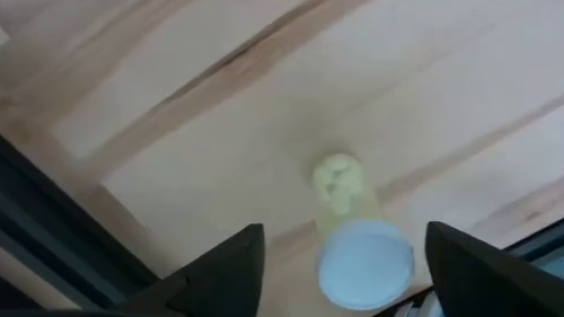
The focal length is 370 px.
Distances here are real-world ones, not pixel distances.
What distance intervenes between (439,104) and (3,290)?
0.692ft

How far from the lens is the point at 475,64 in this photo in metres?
0.14

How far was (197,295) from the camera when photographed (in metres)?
0.06

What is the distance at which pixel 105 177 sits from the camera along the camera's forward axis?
155 mm

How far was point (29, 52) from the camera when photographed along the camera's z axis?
136mm

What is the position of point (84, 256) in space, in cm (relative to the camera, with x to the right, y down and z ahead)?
(-8.3, 4.2, 15.8)

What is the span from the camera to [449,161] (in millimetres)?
152

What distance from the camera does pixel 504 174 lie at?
0.505ft

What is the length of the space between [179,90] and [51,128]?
0.172ft

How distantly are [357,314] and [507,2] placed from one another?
156 millimetres

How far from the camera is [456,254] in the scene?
8.3 centimetres

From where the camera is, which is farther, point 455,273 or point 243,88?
point 243,88

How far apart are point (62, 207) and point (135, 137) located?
0.139 feet

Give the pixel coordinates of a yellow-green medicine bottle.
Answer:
(344, 196)

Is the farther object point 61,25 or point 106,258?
point 106,258

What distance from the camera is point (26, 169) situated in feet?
0.49

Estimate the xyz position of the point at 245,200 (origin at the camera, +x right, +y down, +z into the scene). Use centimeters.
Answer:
(-1.5, 1.8, 16.0)
